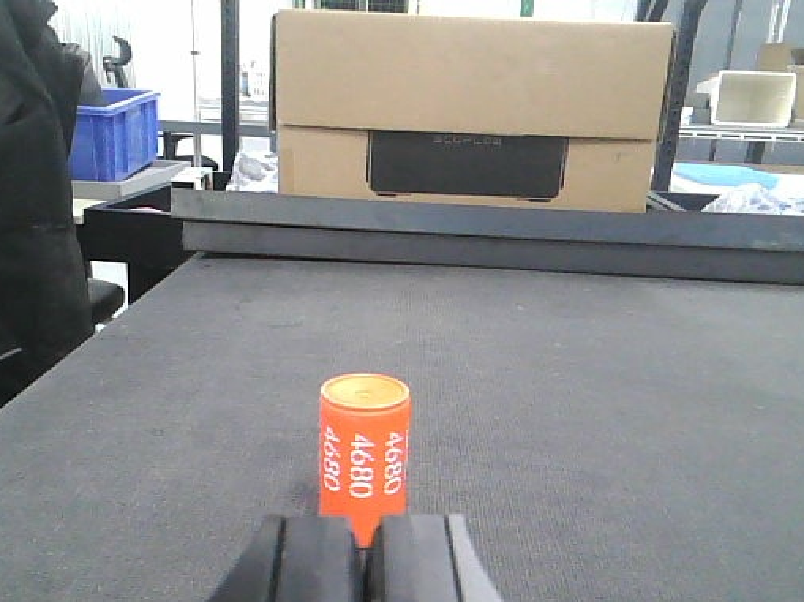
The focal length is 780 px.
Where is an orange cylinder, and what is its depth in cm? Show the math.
Position in the image: (362, 406)
Edge pixels: (320, 459), (407, 462)
Span in the image = √((407 - 320)² + (462 - 459)²) = 87 px
Real span ≈ 4.4 cm
Depth = focal length × real span / span in the image = 780 × 4.4 / 87 = 39.4 cm
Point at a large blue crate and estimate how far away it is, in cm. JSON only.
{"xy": [117, 133], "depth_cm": 154.8}
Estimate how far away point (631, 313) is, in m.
0.81
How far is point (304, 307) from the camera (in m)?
0.79
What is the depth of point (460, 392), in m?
0.59
